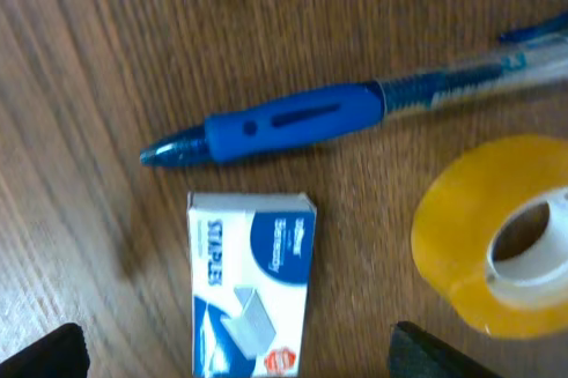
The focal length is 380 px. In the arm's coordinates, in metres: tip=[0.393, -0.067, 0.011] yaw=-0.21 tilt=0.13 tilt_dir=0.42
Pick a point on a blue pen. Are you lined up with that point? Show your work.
Blue pen: pixel (559, 51)
Going straight down, the gripper lands at: (237, 327)
Offset right in the image ≈ 0.078 m
Offset up in the image ≈ 0.069 m
Image right, in the arm's axes = (cos(yaw), sin(yaw)) = (cos(-0.21), sin(-0.21)) = (0.978, -0.208)
Image up, in the arm's axes = (-sin(yaw), cos(yaw)) = (0.208, 0.978)
Move = offset right * image right + offset up * image up = 0.078 * (0.978, -0.208) + 0.069 * (0.208, 0.978) = (0.091, 0.051) m
New position = tip + move = (0.393, -0.067) + (0.091, 0.051) = (0.484, -0.016) m
Length of the move = sqrt(0.091^2 + 0.051^2) = 0.104 m
Lined up (within 0.02 m)? 0.104 >= 0.02, so no
